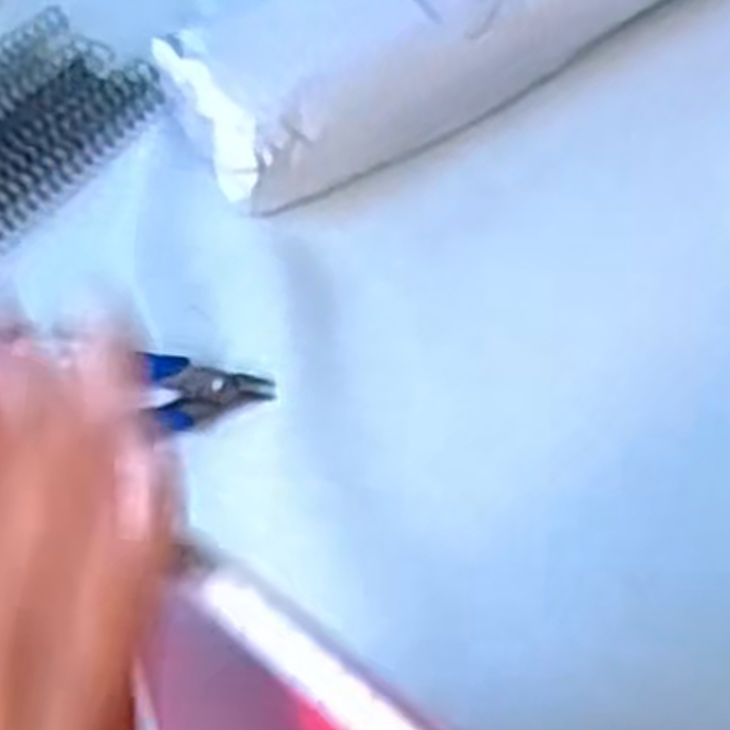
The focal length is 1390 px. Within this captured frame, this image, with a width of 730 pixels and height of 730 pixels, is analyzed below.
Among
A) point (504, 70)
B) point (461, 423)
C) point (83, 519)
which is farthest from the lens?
point (504, 70)

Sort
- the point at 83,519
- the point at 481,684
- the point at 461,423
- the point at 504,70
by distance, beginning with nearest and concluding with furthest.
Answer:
the point at 83,519
the point at 481,684
the point at 461,423
the point at 504,70

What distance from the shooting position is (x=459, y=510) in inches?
18.77

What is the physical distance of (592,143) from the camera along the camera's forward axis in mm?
569

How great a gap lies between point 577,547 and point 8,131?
0.988 feet

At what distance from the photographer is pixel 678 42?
59.7cm

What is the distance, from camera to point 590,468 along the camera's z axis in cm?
48.6

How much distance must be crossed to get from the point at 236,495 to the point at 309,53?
17.4 cm

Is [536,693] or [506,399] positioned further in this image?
[506,399]

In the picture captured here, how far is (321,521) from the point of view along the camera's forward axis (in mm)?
474

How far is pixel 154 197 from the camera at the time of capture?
57.5 centimetres

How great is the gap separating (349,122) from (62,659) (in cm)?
32.1

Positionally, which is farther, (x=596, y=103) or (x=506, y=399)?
(x=596, y=103)

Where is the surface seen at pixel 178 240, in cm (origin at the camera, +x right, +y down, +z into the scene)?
(-7.4, -5.0, 55.8)

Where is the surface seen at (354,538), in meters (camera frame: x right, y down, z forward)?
(-0.003, 0.057, 0.468)

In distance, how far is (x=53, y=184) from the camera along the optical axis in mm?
579

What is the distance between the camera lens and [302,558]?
18.04 inches

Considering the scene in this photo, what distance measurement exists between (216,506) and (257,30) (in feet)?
0.629

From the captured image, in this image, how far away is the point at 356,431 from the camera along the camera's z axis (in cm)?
50.0

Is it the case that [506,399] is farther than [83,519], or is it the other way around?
[506,399]

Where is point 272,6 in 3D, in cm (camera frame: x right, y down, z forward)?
(-3.7, -14.4, 55.6)

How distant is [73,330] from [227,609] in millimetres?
293

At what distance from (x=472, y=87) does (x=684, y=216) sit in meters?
0.102
